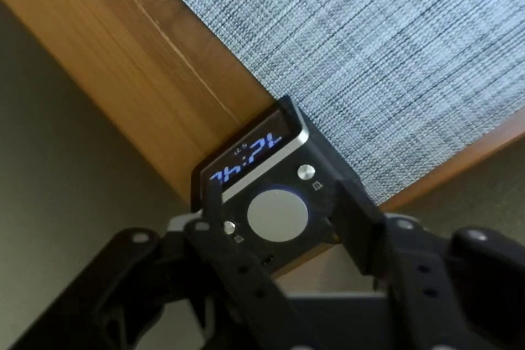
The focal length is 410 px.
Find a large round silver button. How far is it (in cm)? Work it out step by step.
Pixel: (277, 212)
Edges: (247, 215), (307, 215)
Size in the image = 307 - 247 = 60 px
Actual size ≈ 3.8 cm
Distance = focal length · actual size / size in the image = 410 · 3.8 / 60 = 26.0 cm
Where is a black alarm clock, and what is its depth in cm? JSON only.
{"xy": [277, 165], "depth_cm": 25.4}
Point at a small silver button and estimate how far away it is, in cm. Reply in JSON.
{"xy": [305, 172], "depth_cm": 25.1}
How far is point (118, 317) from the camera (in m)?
0.096
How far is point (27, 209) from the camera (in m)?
0.516
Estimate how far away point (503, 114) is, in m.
0.280
